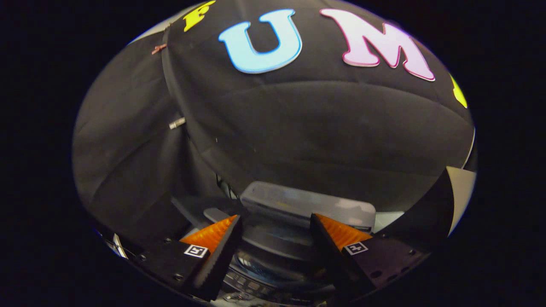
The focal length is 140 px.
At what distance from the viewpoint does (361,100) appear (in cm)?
33.5

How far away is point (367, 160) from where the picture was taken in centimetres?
46.0

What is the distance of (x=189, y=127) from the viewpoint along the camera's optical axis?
0.723m

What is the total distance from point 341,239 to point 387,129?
452 millimetres

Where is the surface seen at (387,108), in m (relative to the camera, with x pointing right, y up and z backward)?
(0.343, 0.180, -0.305)

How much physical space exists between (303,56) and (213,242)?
0.510 m

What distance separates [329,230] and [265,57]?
0.537 metres

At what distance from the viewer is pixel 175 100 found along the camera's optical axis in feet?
1.977

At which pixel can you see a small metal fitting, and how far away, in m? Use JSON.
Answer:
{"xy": [177, 123], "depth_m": 0.663}

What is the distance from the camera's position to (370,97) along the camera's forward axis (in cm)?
31.4

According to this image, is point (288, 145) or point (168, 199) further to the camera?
point (168, 199)

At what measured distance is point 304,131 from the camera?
0.503 m

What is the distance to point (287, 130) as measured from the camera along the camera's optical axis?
0.529m

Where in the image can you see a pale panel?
(463, 191)

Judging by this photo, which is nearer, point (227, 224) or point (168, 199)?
point (227, 224)

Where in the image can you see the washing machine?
[307,205]

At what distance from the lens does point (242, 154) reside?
728mm

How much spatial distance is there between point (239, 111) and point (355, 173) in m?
0.579

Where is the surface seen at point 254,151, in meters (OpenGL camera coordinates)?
(-0.114, 0.046, -0.681)

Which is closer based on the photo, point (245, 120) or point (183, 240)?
point (183, 240)
